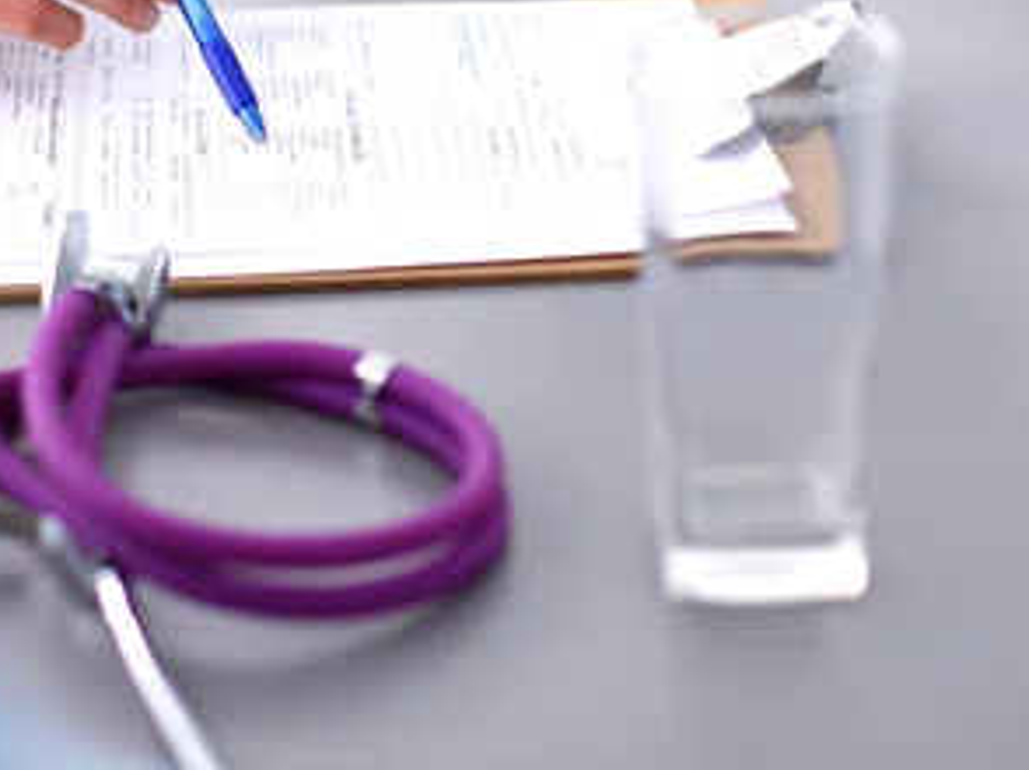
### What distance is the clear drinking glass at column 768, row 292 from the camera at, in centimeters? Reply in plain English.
Seen from the camera, the clear drinking glass at column 768, row 292 lies at a depth of 95.1 centimeters.

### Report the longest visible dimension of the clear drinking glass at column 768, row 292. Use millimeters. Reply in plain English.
At full length, the clear drinking glass at column 768, row 292 measures close to 158 millimeters.

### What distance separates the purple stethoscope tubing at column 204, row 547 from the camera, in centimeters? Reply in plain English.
The estimated depth of the purple stethoscope tubing at column 204, row 547 from the camera is 90.0 centimeters.

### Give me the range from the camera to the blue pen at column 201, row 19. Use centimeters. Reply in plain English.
The camera sees the blue pen at column 201, row 19 at a depth of 117.5 centimeters.

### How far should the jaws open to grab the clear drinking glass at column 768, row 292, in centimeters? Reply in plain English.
Edge to edge, the clear drinking glass at column 768, row 292 spans 6.6 centimeters.

